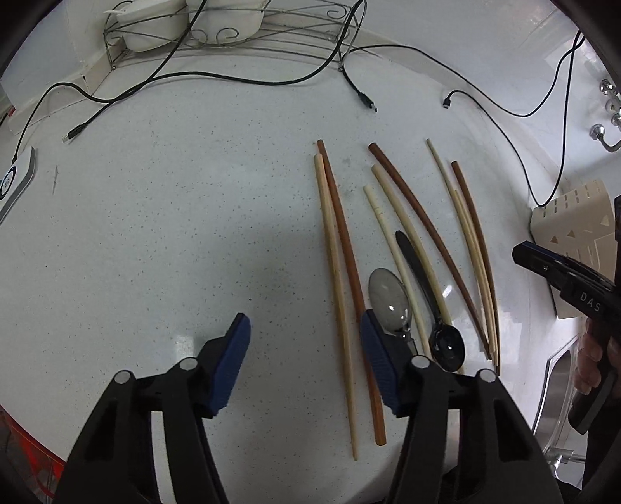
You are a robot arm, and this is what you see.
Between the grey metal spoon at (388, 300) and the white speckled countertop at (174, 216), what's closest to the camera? The white speckled countertop
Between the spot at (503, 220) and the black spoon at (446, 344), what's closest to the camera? The black spoon at (446, 344)
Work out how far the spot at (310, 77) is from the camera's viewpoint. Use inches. 7.6 inches
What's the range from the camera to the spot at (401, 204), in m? 0.191 metres
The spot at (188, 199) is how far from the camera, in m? 0.156 metres
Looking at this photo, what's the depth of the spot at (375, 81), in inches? 8.9 inches
